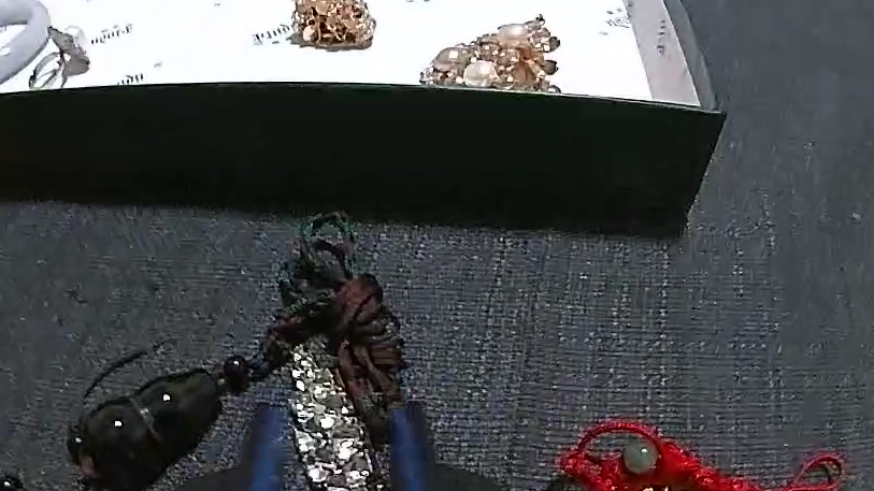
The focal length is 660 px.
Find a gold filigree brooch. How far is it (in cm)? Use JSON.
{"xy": [334, 15], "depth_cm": 21.3}
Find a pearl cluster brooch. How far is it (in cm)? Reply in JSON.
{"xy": [496, 58], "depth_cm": 17.9}
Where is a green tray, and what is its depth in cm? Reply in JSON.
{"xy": [232, 153], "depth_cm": 16.8}
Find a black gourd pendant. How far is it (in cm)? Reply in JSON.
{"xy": [146, 432], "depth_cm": 12.2}
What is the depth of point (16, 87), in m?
0.23
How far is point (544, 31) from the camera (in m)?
0.18
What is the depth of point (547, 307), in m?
0.14
